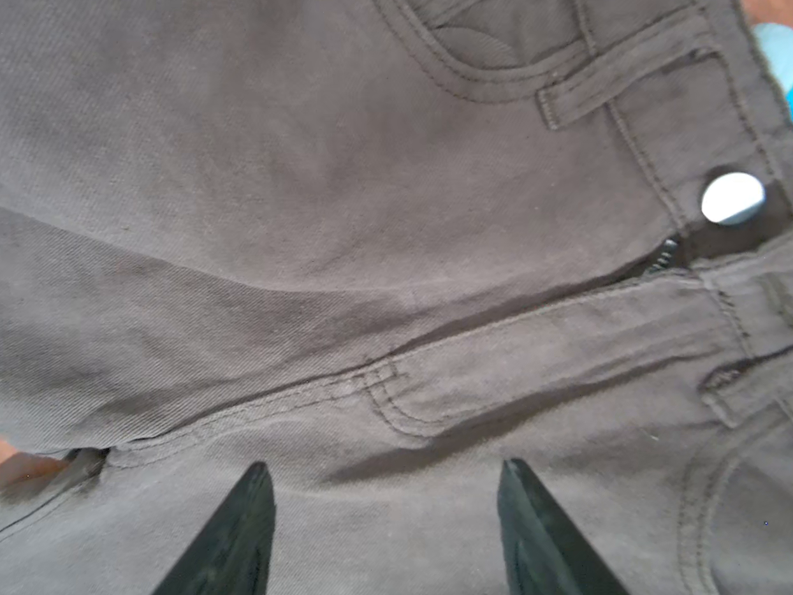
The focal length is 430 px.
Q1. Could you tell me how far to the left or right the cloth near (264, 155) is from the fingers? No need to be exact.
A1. About 5 cm left.

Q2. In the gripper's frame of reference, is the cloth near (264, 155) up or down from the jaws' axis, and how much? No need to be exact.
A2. You'd move 4 cm up.

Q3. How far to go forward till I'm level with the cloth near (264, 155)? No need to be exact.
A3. 9 cm ahead.

